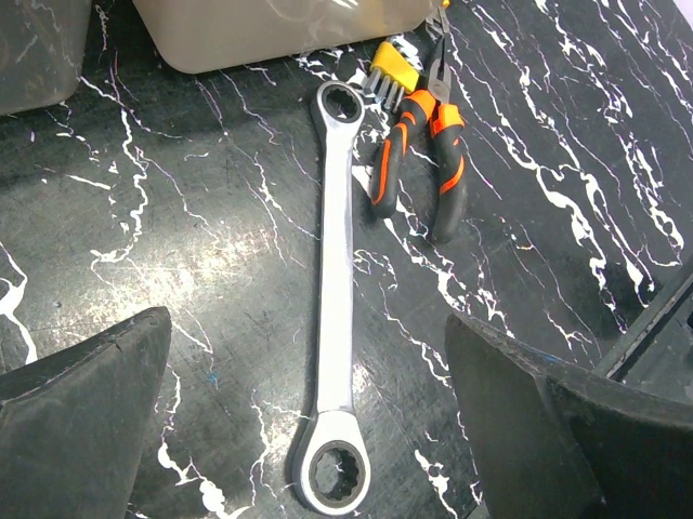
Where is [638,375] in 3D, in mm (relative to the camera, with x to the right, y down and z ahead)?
(208, 83, 346)

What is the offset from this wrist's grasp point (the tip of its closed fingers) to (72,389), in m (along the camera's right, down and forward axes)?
(-0.039, 0.006, -0.064)

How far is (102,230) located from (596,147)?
385 millimetres

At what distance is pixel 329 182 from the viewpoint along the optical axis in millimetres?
260

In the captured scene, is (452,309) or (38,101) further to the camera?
(452,309)

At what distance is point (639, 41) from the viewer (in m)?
0.499

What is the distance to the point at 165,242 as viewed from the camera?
0.214 meters

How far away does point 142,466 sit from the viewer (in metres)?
0.183

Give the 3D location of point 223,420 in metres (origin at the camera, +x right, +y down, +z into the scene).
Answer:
(-0.055, 0.071, 0.203)

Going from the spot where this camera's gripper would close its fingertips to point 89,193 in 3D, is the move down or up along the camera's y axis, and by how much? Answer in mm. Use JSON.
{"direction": "up", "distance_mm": 49}

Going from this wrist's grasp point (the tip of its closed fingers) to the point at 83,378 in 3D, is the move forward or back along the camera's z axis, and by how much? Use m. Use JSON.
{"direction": "back", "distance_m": 0.059}

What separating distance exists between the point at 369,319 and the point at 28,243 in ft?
0.543

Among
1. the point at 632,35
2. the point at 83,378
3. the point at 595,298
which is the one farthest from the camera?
the point at 632,35

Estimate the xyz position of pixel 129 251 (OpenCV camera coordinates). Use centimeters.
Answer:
(-9.9, -0.4, 20.5)

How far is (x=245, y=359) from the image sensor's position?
216 millimetres

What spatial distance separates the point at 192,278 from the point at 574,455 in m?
0.177

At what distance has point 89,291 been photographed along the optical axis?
0.193 metres

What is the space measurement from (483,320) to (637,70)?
13.94 inches

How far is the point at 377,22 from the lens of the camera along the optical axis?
11.21 inches

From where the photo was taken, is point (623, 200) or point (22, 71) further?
point (623, 200)

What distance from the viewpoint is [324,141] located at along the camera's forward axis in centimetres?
26.8

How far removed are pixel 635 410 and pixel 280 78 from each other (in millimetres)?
252

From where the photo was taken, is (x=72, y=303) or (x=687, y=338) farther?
(x=687, y=338)

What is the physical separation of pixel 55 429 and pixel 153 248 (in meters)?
0.141

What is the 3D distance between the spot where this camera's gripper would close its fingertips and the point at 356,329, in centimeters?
10.3

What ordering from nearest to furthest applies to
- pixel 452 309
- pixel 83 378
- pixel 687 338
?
pixel 83 378 < pixel 452 309 < pixel 687 338

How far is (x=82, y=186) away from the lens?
204 millimetres
